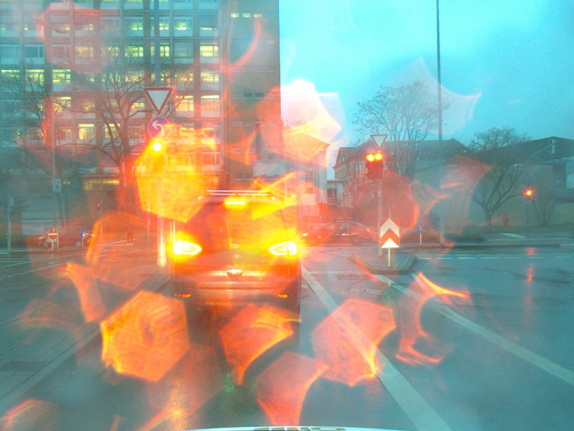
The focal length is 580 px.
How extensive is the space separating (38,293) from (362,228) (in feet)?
70.4

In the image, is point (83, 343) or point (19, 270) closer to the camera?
point (83, 343)

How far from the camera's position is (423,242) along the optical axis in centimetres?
1522

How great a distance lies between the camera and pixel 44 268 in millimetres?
30569

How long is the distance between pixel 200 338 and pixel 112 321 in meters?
1.16

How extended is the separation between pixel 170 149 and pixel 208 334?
8.82 metres

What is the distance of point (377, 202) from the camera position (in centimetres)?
1542

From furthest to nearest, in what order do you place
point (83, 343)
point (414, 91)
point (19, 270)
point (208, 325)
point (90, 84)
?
point (19, 270), point (414, 91), point (90, 84), point (208, 325), point (83, 343)

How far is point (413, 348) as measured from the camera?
14.9 m

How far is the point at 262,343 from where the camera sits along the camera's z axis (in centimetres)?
736

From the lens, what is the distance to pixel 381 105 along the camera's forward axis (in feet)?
49.9

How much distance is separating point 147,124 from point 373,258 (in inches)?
270

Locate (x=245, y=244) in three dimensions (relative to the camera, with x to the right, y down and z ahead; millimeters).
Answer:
(-537, 353, 7548)

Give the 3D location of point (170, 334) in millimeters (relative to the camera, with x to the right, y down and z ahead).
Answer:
(-1470, 1441, 7309)

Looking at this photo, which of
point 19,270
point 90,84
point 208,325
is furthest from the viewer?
point 19,270

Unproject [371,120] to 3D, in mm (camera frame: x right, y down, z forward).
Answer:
(2666, -2874, 18424)

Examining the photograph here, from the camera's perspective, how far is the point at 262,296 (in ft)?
24.6

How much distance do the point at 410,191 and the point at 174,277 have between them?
9251 millimetres

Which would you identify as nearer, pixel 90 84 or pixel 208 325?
pixel 208 325

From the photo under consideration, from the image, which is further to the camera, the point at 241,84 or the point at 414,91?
the point at 414,91

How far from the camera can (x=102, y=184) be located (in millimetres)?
14904

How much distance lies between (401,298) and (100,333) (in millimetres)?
9934

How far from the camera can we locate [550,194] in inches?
2047
